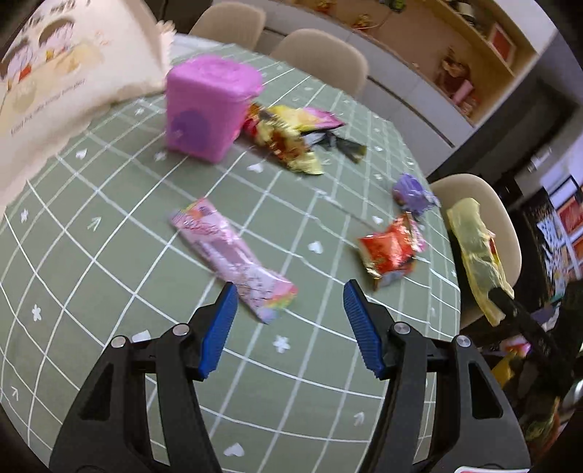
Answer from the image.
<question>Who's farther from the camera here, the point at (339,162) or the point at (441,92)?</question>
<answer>The point at (441,92).</answer>
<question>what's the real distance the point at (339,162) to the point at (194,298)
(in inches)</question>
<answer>10.5 in.</answer>
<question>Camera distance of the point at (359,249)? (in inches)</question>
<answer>9.0 in.</answer>
